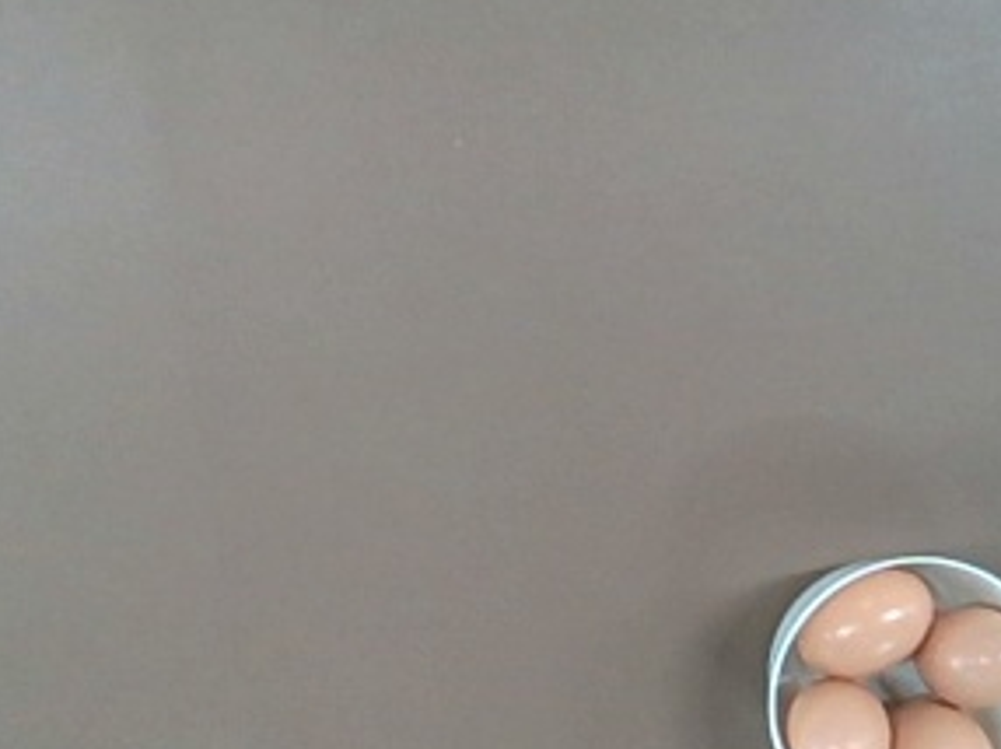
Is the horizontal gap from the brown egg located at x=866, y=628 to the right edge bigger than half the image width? no
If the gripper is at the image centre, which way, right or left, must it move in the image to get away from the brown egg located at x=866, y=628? left
